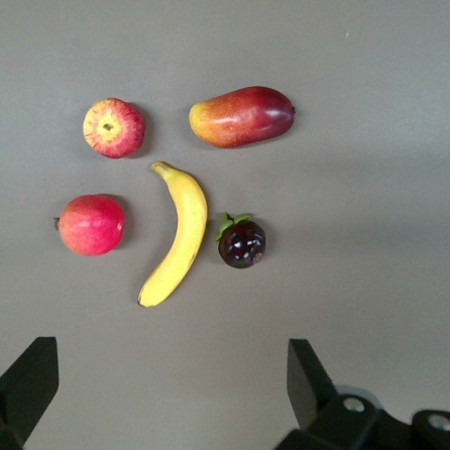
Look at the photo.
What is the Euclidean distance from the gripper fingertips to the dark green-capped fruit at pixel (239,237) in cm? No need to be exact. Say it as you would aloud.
Thirty-one centimetres.

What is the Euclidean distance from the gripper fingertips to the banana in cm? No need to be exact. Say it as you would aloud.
Thirty-three centimetres.

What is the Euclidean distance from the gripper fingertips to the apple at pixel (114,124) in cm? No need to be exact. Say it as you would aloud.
Thirty-three centimetres.

